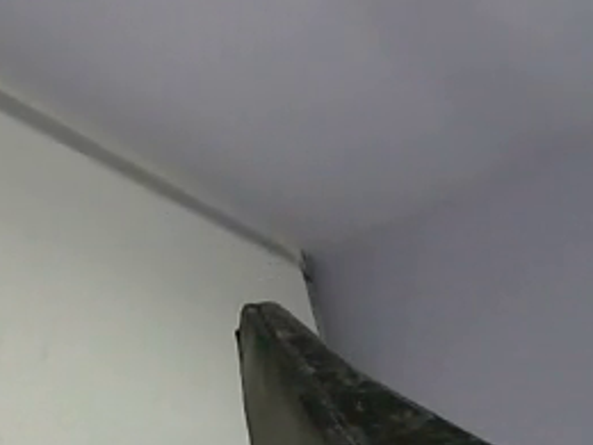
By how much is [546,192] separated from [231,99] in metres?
0.358

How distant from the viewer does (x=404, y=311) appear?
966mm

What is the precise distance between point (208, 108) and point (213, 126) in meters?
0.028

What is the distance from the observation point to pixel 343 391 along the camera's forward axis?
0.103m

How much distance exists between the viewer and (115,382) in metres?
0.597

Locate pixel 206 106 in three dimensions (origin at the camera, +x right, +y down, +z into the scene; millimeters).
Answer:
(-76, -97, 740)

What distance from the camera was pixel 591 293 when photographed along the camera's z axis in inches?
34.64

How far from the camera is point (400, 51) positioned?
29.32 inches

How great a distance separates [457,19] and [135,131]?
0.270 meters

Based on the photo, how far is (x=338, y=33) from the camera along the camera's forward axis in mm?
704

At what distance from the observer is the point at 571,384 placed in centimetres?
86.4

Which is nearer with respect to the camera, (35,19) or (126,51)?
(35,19)

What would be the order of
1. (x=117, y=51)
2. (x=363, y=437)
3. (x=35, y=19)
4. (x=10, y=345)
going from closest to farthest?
(x=363, y=437) < (x=10, y=345) < (x=35, y=19) < (x=117, y=51)

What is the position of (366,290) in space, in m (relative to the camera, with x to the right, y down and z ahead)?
(0.071, 0.074, 0.995)

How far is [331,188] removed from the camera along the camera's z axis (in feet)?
2.978

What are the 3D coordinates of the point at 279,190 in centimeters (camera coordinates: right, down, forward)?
(-1.9, -3.1, 88.8)

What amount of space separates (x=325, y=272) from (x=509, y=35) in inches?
14.46

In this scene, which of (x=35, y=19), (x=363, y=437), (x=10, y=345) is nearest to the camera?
(x=363, y=437)

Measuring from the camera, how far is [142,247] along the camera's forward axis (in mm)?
704

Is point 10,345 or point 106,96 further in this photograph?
point 106,96

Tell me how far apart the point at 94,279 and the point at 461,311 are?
0.437 meters

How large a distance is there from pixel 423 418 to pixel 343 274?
920 millimetres

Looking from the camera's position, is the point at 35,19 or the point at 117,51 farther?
the point at 117,51
